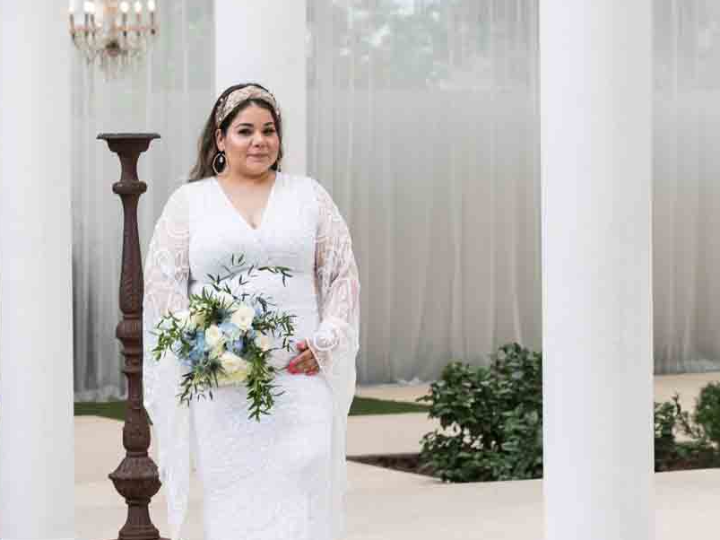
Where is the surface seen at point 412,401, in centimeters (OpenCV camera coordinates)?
(41, 103, 1771)

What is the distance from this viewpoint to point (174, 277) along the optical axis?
6.53 m

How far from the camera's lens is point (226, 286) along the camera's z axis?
640 cm

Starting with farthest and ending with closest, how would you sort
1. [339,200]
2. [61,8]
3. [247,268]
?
[339,200] > [61,8] > [247,268]

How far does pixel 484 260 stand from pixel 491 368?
6686mm

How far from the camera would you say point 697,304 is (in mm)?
19982

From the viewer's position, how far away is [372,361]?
19.2 m

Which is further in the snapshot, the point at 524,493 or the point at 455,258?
the point at 455,258

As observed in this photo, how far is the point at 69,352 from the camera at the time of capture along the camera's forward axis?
360 inches

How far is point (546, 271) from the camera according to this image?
527 cm

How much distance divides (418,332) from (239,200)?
1275cm

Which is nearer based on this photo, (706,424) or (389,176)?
(706,424)

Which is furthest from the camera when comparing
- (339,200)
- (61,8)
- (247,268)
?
(339,200)

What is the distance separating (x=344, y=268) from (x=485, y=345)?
510 inches

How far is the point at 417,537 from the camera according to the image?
31.5 feet

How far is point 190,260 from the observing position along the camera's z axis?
6.53 m

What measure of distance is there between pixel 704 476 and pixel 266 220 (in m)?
5.68

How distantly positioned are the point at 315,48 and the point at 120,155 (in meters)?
11.4

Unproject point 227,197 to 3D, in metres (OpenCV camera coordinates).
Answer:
(-0.38, -0.21, 6.52)

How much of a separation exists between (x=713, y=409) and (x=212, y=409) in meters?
6.56

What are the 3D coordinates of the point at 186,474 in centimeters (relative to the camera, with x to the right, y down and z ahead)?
(-50, 58, 652)

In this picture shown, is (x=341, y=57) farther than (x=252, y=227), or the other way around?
(x=341, y=57)

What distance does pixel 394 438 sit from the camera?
571 inches
